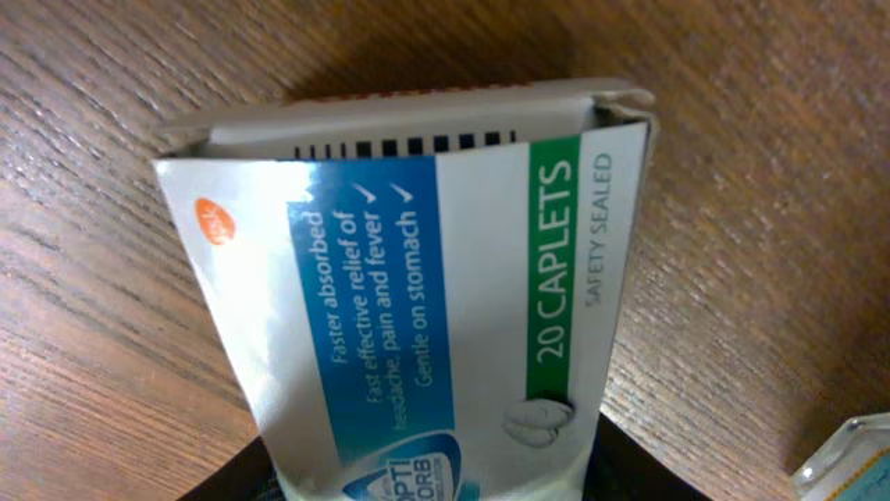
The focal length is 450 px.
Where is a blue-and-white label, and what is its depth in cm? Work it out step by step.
Position in the image: (366, 237)
Edge pixels: (309, 315), (444, 305)
Apparent size = √((444 − 309)² + (315 − 305)²) = 135 px
True size ≈ 1.6 cm
Depth = focal length × true size ÷ apparent size = 450 × 1.6 ÷ 135 = 5.3 cm
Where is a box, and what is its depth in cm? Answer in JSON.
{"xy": [403, 220], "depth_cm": 4.8}
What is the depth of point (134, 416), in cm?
10.1
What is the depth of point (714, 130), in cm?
7.2
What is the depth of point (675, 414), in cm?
10.0
